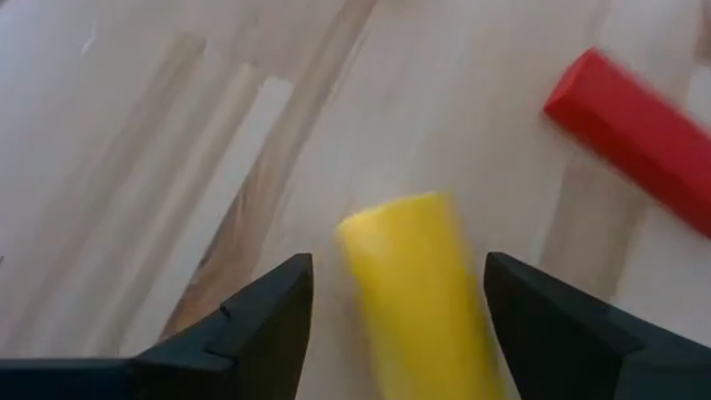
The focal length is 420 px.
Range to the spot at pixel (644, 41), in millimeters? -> Estimated at 157 millimeters.
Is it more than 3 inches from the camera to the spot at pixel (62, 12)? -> Yes
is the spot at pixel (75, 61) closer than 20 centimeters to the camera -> Yes
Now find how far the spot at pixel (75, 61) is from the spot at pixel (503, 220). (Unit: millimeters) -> Roughly 137 millimeters in a straight line.
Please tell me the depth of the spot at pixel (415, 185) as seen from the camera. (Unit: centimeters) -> About 12.9 centimeters from the camera.
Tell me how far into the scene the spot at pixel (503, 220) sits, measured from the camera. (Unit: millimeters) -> Its depth is about 130 millimeters.
